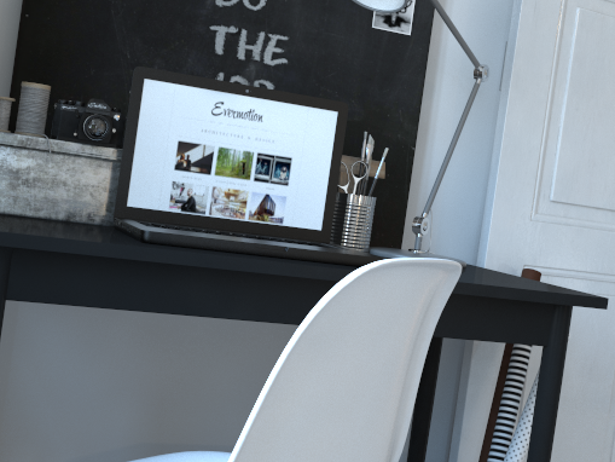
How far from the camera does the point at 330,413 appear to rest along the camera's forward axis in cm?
127

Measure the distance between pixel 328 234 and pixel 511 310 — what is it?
434 millimetres

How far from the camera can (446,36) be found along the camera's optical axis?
2.70 m

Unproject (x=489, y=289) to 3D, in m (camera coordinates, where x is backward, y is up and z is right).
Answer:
(-1.92, -0.11, 0.33)

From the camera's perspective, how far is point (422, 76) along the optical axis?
262 cm

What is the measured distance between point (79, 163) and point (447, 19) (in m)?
0.87

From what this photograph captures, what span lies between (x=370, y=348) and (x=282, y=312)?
0.58m

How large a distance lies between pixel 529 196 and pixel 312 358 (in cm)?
152

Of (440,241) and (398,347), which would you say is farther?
(440,241)

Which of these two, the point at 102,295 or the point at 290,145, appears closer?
the point at 102,295

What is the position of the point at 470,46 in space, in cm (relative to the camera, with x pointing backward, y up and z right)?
(-272, 47, 42)

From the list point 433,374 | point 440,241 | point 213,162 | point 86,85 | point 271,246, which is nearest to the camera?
point 271,246

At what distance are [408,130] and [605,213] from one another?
0.59m

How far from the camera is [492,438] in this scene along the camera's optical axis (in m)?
2.47

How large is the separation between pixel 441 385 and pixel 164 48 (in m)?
1.11

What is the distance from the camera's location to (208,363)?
8.43 feet

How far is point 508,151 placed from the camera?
2584 mm

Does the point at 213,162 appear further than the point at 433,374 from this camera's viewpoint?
No

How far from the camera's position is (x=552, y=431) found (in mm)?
2034

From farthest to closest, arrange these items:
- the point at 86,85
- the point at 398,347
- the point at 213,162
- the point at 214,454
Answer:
the point at 86,85 → the point at 213,162 → the point at 214,454 → the point at 398,347

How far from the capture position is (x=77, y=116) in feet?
6.75

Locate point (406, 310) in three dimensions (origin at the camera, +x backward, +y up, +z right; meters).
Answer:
(-1.31, -0.10, 0.12)

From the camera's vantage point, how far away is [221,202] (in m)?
2.15
